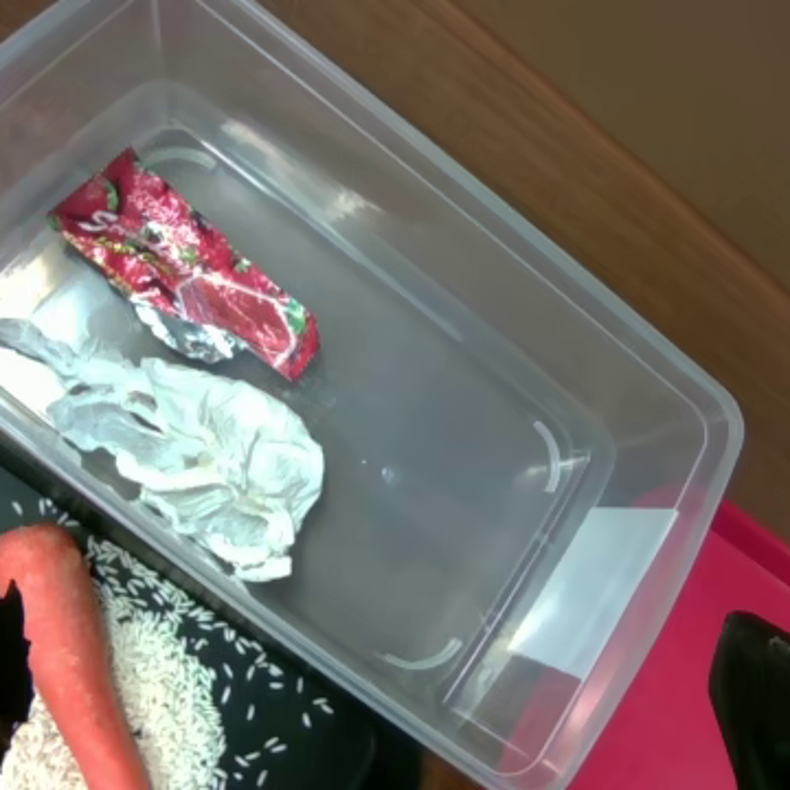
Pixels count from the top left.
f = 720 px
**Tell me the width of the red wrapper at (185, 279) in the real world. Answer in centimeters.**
4.8 centimeters

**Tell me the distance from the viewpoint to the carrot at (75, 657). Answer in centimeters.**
28.2 centimeters

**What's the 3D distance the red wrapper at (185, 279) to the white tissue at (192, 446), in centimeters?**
8.6 centimeters

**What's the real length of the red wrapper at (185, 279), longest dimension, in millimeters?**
138 millimeters

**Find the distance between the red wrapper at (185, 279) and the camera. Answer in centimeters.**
34.3 centimeters

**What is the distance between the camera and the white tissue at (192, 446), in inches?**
12.2 inches

